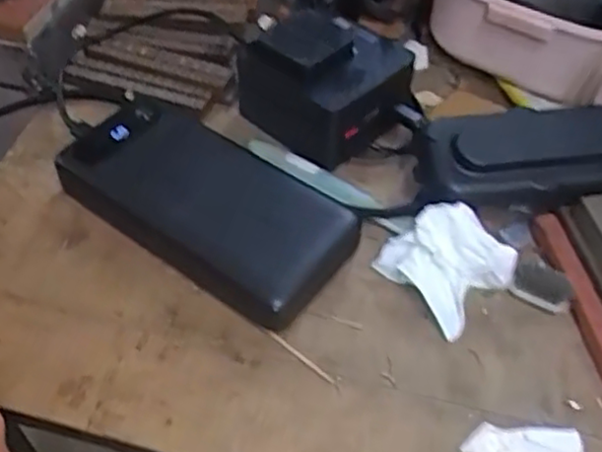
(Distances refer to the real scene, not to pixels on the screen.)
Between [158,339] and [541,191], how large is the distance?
0.198 metres

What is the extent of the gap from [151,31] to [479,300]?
0.266 m

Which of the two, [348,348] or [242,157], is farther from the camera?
[242,157]

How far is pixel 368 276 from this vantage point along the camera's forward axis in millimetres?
345

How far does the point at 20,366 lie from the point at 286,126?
18.7 centimetres

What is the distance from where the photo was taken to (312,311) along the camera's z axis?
1.086ft

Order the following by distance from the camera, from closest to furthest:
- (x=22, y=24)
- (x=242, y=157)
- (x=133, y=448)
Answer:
1. (x=133, y=448)
2. (x=242, y=157)
3. (x=22, y=24)

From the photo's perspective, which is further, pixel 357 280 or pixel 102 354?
pixel 357 280

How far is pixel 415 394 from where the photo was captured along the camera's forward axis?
0.994ft

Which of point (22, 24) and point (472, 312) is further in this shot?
point (22, 24)

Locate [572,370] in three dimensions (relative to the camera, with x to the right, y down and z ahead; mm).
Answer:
(121, 64, 311)

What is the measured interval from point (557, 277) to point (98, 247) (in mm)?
227

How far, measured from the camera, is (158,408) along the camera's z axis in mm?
297

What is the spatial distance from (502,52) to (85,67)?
25.6 centimetres

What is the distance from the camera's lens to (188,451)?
28.7 centimetres

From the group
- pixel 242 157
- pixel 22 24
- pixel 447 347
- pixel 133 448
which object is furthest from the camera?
pixel 22 24

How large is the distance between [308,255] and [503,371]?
10.2 centimetres

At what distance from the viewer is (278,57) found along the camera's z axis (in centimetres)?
36.1

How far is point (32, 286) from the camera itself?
334mm

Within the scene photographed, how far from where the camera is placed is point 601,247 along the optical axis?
325 millimetres

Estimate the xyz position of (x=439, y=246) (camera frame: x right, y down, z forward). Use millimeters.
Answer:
(66, 10, 328)

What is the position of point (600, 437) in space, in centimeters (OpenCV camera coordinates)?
(12.6, 8.9, 29.5)

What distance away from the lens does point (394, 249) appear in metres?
0.339
